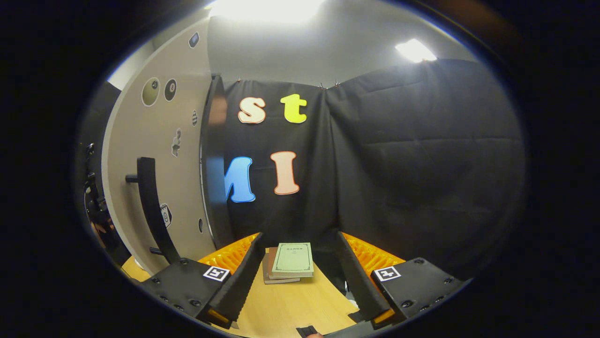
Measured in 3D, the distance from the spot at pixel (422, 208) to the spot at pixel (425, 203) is 0.031m.
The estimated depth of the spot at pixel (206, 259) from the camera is 0.079m.
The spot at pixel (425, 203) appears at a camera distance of 0.518m.
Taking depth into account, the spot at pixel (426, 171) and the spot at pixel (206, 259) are 0.798m apart.
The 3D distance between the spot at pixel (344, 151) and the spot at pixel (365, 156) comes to 0.134m.
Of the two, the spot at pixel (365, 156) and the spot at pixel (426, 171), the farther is the spot at pixel (365, 156).
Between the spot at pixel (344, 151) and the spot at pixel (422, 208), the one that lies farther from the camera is the spot at pixel (344, 151).
